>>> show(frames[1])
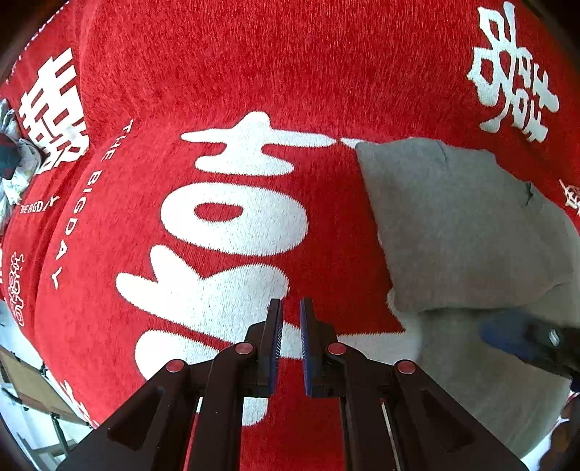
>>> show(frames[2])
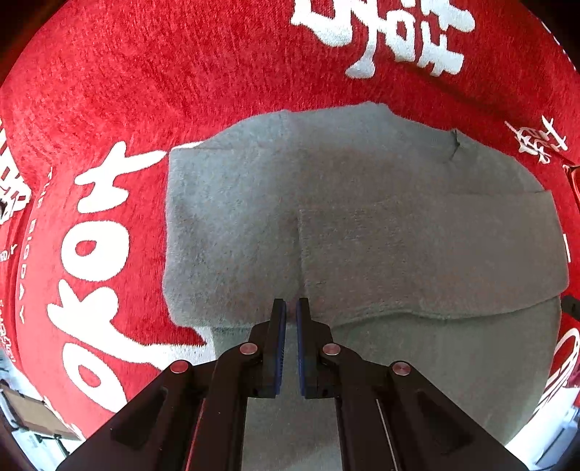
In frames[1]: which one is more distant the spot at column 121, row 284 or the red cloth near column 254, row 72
the red cloth near column 254, row 72
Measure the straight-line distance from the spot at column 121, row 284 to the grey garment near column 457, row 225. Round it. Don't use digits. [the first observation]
thirty-two centimetres
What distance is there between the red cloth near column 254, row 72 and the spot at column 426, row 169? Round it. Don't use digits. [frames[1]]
twenty-one centimetres
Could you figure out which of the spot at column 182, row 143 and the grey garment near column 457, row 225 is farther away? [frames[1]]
the spot at column 182, row 143
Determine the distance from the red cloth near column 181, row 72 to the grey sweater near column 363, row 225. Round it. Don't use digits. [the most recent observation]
twenty-three centimetres
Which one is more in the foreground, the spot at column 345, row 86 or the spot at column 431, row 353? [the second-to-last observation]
the spot at column 431, row 353
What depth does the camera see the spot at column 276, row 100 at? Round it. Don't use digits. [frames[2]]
twenty centimetres
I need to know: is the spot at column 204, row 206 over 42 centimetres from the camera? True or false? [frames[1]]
false
